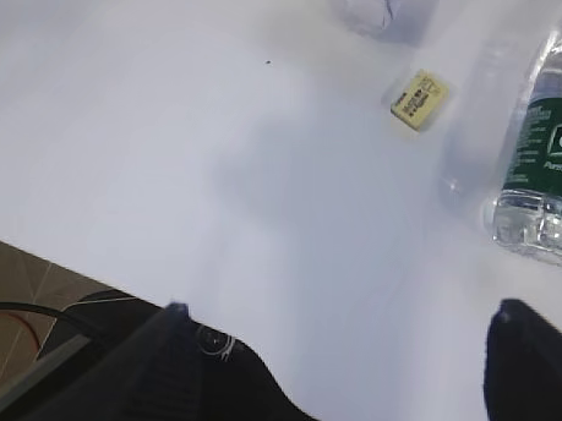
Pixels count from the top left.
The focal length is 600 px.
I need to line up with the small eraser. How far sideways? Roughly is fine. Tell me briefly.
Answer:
Something like 0.05 m to the right.
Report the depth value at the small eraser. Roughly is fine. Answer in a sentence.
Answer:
The camera is 0.37 m from the small eraser.
